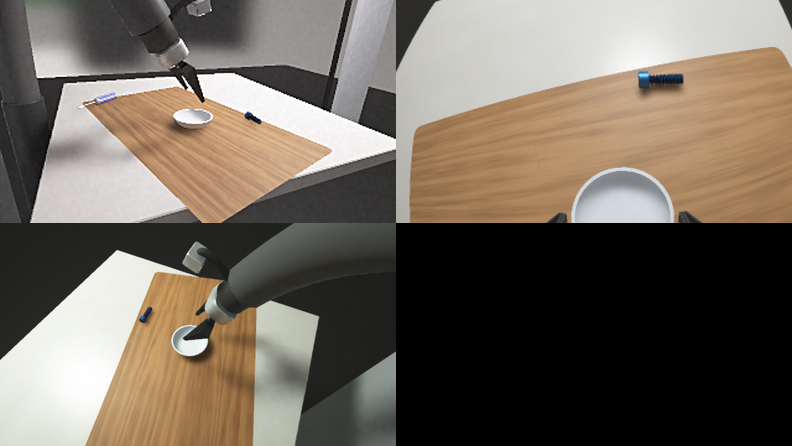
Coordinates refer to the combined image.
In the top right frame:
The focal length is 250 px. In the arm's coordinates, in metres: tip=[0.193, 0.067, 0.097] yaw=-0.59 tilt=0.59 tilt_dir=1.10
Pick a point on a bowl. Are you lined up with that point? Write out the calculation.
Bowl: at (622, 217)
Spot straight below the gripper: (629, 218)
Error right in the picture: about -0.006 m
Error up in the picture: about 0.001 m
Picture right, in the arm's axes = (cos(yaw), sin(yaw)) = (cos(-0.59), sin(-0.59)) = (0.831, -0.556)
Picture up, in the arm's axes = (-sin(yaw), cos(yaw)) = (0.556, 0.831)
Move = error right * picture right + error up * picture up = -0.006 * (0.831, -0.556) + 0.001 * (0.556, 0.831) = (-0.004, 0.004) m
New position = tip + move = (0.193, 0.067) + (-0.004, 0.004) = (0.189, 0.071) m
Length of the move = sqrt((-0.004)^2 + 0.004^2) = 0.006 m
Lined up (within 0.02 m)? 0.006 < 0.02, so yes
